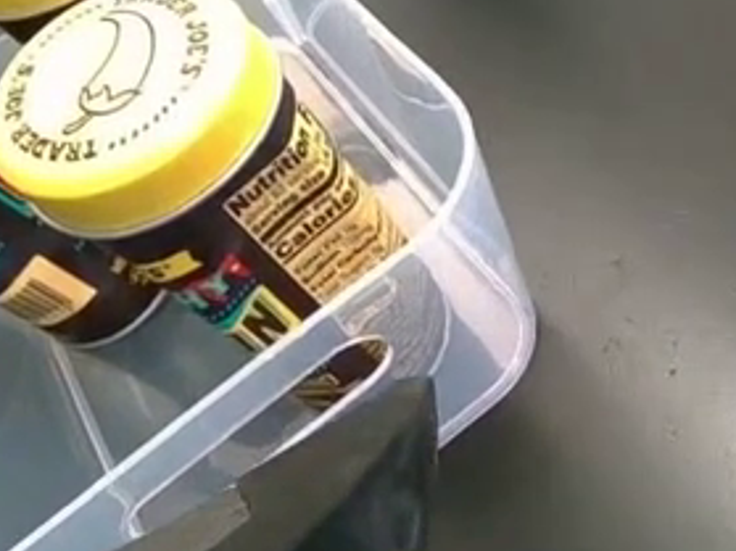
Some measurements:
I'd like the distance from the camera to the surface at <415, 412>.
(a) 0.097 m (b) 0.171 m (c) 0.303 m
a
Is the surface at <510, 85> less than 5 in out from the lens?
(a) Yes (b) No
b
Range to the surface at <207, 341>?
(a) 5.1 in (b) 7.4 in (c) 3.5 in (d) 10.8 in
d
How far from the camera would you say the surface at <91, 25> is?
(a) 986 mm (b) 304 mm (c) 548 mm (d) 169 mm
d
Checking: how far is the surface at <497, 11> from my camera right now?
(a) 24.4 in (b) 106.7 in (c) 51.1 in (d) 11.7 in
d
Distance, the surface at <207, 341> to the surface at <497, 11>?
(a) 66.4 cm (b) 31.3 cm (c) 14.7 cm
c
